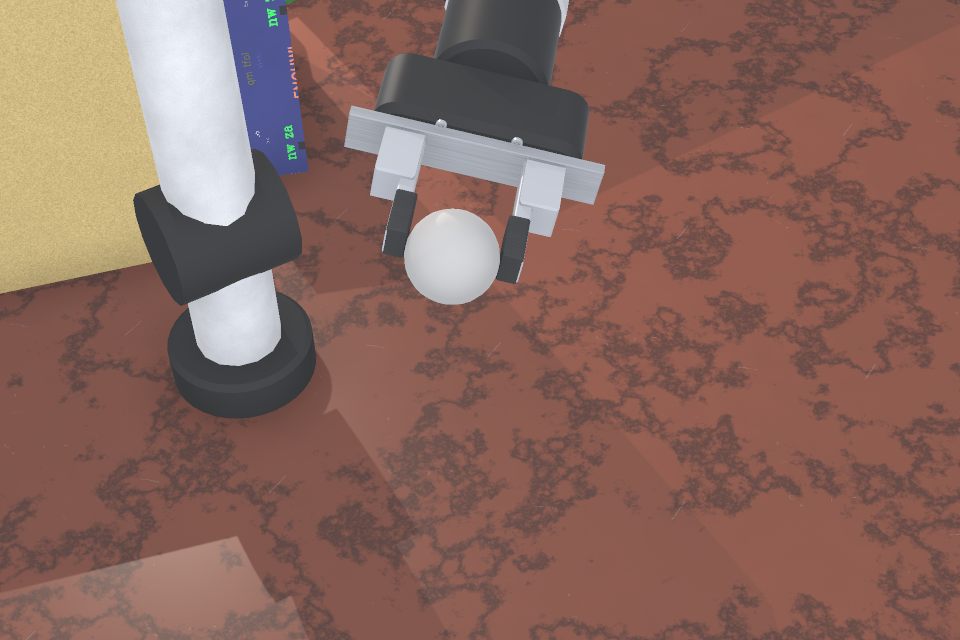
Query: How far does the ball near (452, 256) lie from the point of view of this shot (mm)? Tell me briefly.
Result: Somewhere near 628 mm.
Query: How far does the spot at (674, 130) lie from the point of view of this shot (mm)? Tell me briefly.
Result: Somewhere near 1285 mm.
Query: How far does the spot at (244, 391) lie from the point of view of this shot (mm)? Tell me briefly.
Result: Somewhere near 1058 mm.
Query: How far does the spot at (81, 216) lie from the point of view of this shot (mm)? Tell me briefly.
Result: Somewhere near 1143 mm.
